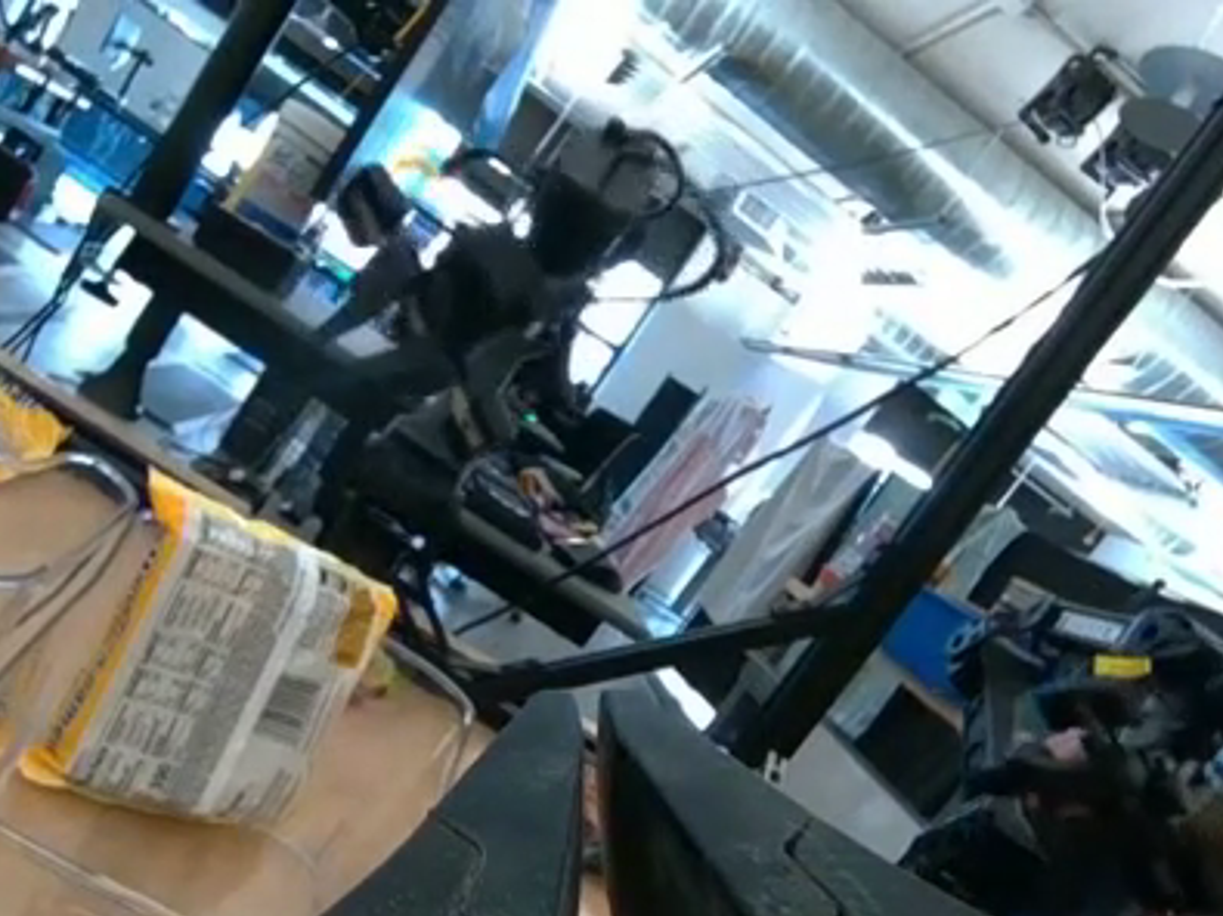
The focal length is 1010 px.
Q1. will need to grip the yellow Maruchan packet at (215, 685), how wide is it
A1. 0.093 m

Q2. Say the depth of the yellow Maruchan packet at (215, 685).
A2. 0.370 m

